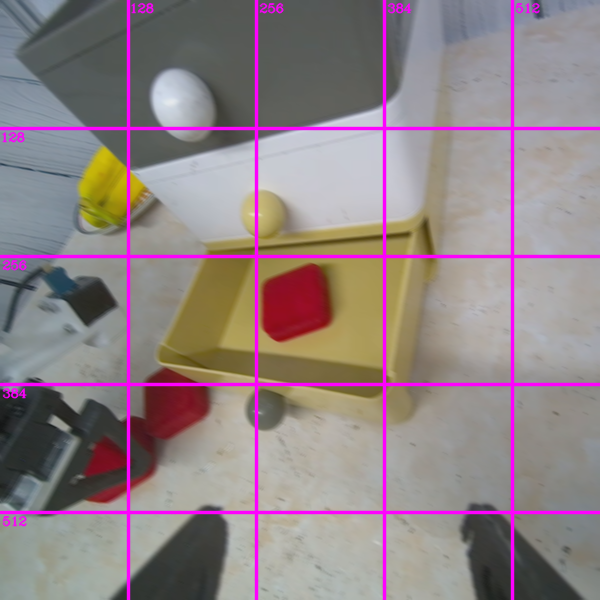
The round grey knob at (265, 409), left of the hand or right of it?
left

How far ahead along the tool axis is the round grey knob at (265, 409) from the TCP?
12.0 centimeters

